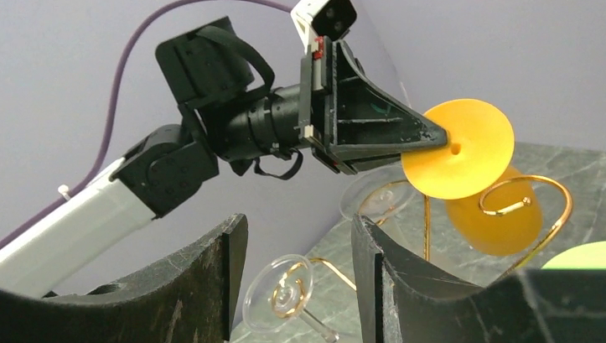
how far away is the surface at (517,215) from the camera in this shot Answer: 28.3 cm
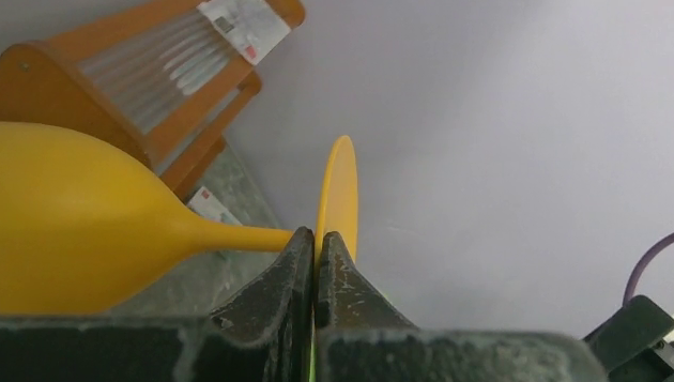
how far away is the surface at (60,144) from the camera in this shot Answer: 13.9 cm
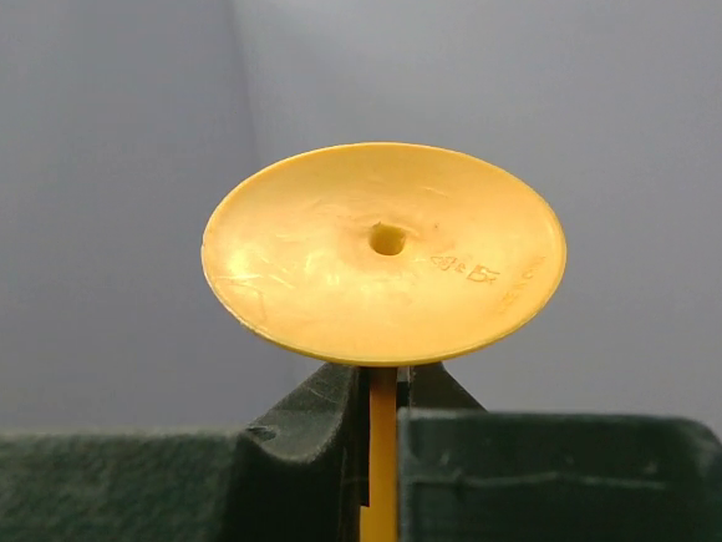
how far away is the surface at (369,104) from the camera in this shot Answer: 63.8 cm
